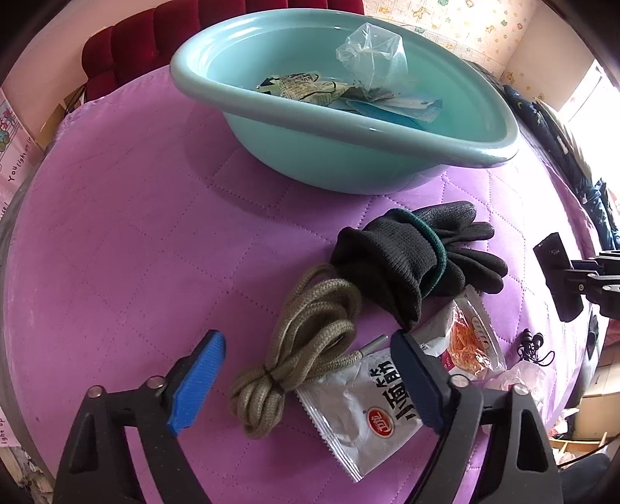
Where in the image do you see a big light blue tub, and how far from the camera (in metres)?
(271, 108), 0.072 metres

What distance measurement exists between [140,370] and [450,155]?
0.684 ft

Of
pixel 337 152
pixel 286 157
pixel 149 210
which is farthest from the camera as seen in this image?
pixel 149 210

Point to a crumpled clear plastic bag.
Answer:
[369,54]

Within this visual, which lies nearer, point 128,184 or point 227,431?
point 227,431

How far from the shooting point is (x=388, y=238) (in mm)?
119

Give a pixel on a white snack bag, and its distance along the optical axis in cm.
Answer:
(360, 411), 11.4 cm

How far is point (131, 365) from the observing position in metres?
0.121

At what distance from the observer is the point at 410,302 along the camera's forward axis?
0.105 metres

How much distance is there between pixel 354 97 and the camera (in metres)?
0.188

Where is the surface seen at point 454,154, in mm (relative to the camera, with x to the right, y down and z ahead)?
(60, -46, 74)

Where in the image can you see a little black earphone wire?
(533, 347)

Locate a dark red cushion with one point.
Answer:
(116, 50)

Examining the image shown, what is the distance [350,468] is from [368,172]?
170 millimetres

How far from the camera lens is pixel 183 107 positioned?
195mm

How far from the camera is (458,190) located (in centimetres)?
18.9

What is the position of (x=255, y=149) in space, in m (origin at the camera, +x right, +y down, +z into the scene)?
(-0.033, -0.079, 0.141)

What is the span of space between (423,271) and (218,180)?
0.520ft

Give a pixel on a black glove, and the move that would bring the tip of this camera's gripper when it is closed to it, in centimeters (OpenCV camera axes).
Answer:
[419, 252], offset (6.1, -4.3, -1.2)

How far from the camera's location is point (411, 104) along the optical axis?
6.72 inches

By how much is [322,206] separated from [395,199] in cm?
6.2

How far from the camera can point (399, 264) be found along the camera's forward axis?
107mm

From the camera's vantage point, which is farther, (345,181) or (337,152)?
(345,181)
